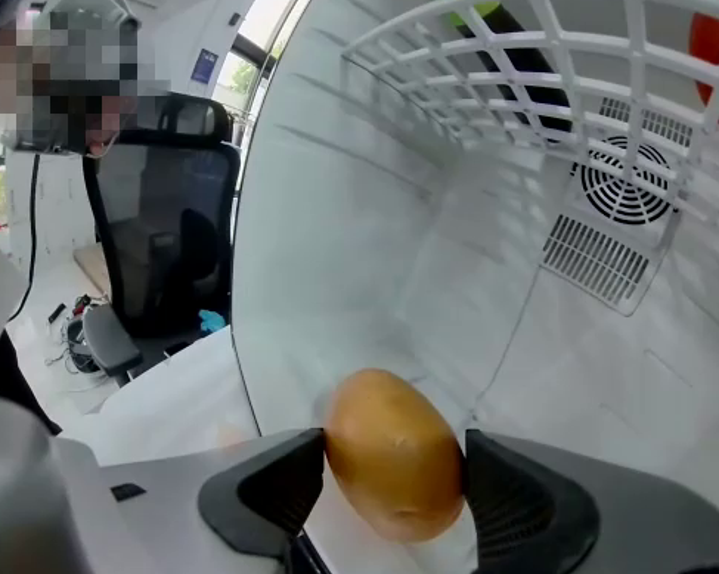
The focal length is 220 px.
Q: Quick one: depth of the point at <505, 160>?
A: About 19 cm from the camera.
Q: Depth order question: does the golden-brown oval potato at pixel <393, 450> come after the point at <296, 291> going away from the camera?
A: no
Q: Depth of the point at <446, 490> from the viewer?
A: Approximately 7 cm.
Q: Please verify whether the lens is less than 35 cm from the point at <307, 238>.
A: yes
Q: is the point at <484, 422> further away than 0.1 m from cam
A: yes
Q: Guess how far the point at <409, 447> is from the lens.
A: The depth is 8 cm.
